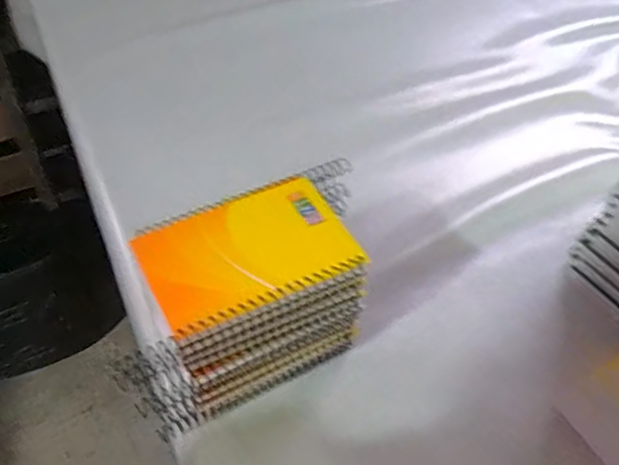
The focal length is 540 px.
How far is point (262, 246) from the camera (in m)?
0.34
